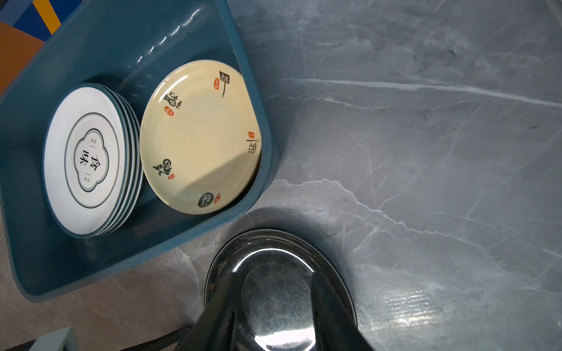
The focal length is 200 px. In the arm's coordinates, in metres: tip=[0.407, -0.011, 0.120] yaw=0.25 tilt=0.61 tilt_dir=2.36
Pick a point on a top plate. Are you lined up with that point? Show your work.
Top plate: at (200, 129)
Where the gripper would land, going straight down: (308, 229)
Error right in the picture ≈ -0.118 m
Error up in the picture ≈ 0.098 m
Picture right, in the arm's axes = (cos(yaw), sin(yaw)) = (cos(0.25), sin(0.25)) = (0.969, 0.247)
Picture up, in the arm's axes = (-sin(yaw), cos(yaw)) = (-0.247, 0.969)
Move = error right × picture right + error up × picture up = -0.118 × (0.969, 0.247) + 0.098 × (-0.247, 0.969) = (-0.139, 0.066) m
Target = tip + move = (0.407, -0.011) + (-0.139, 0.066) = (0.268, 0.055) m
Length of the move = √((-0.139)² + 0.066²) = 0.154 m
Lined up (within 0.02 m)? 0.154 ≥ 0.02, so no
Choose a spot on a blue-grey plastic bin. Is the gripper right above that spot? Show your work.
Blue-grey plastic bin: at (121, 43)
Where the gripper would land, going straight down: (308, 229)
Error right in the picture ≈ -0.221 m
Error up in the picture ≈ 0.203 m
Picture right, in the arm's axes = (cos(yaw), sin(yaw)) = (cos(0.25), sin(0.25)) = (0.969, 0.247)
Picture up, in the arm's axes = (-sin(yaw), cos(yaw)) = (-0.247, 0.969)
Move = error right × picture right + error up × picture up = -0.221 × (0.969, 0.247) + 0.203 × (-0.247, 0.969) = (-0.264, 0.142) m
Target = tip + move = (0.407, -0.011) + (-0.264, 0.142) = (0.143, 0.131) m
Length of the move = √((-0.264)² + 0.142²) = 0.300 m
Lined up (within 0.02 m)? 0.300 ≥ 0.02, so no
